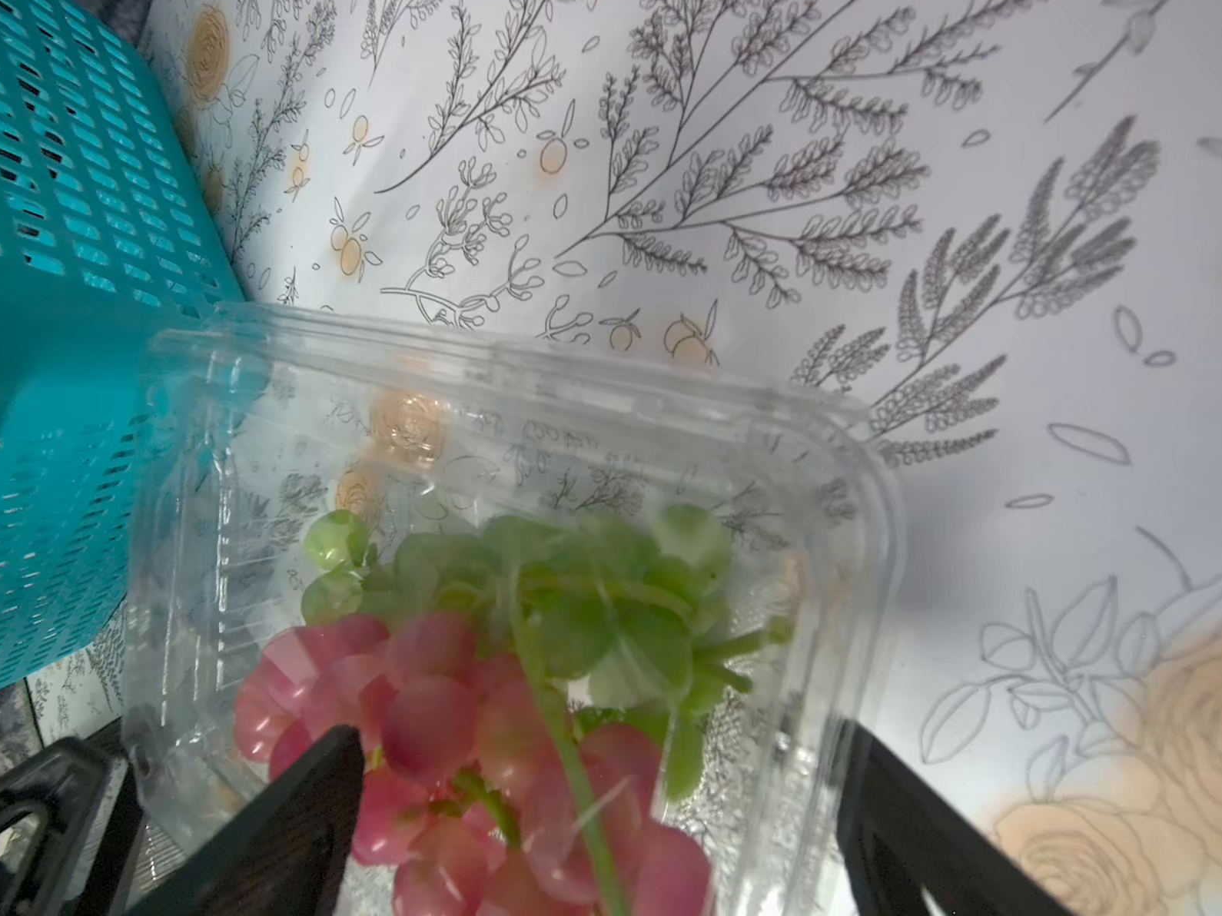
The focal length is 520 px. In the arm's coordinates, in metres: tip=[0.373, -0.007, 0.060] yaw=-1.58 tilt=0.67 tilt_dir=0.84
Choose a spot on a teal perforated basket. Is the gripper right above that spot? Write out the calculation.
Teal perforated basket: pixel (4, 328)
Spot straight below the gripper: (686, 655)
Offset right in the image ≈ -0.156 m
Offset up in the image ≈ 0.080 m
Image right, in the arm's axes = (cos(yaw), sin(yaw)) = (cos(-1.58), sin(-1.58)) = (-0.009, -1.000)
Image up, in the arm's axes = (-sin(yaw), cos(yaw)) = (1.000, -0.009)
Move = offset right × image right + offset up × image up = -0.156 × (-0.009, -1.000) + 0.080 × (1.000, -0.009) = (0.081, 0.155) m
New position = tip + move = (0.373, -0.007) + (0.081, 0.155) = (0.454, 0.148) m
Distance to move = √(0.081² + 0.155²) = 0.175 m
Lined up (within 0.02 m)? 0.175 ≥ 0.02, so no
